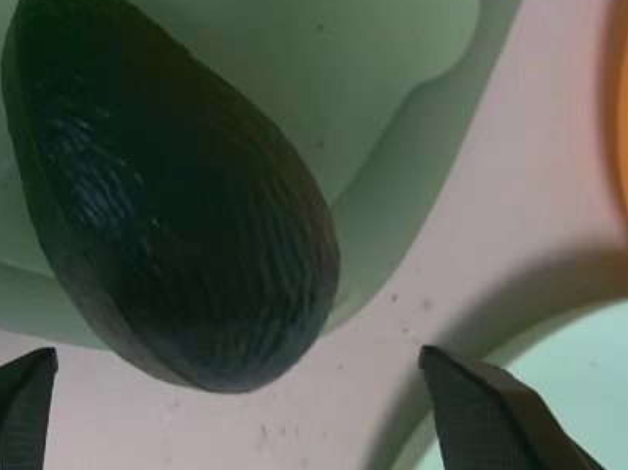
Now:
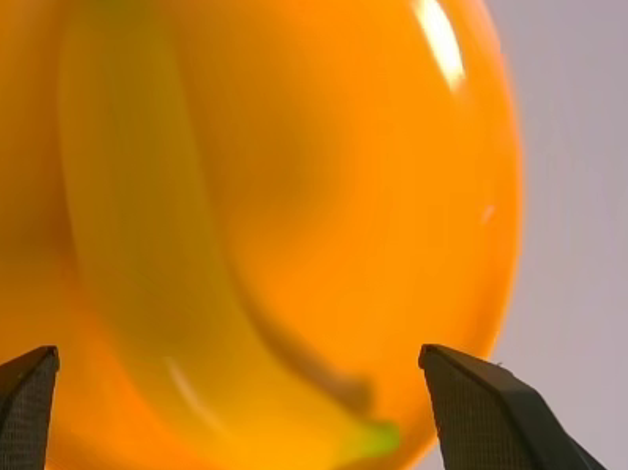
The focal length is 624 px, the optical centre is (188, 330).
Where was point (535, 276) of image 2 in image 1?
out of view
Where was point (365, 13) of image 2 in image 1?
out of view
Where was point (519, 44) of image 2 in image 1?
out of view
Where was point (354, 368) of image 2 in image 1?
out of view
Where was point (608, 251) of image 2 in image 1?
out of view
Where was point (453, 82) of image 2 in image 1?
out of view
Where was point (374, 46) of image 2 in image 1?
out of view
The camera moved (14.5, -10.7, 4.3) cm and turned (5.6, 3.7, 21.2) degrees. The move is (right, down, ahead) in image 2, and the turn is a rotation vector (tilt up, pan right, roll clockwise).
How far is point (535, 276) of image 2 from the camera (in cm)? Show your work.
Same point in image 1: out of view, so can't triangulate
Estimated depth ≈ 25.6 cm
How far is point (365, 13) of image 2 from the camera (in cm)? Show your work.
Same point in image 1: out of view, so can't triangulate
Estimated depth ≈ 19.9 cm
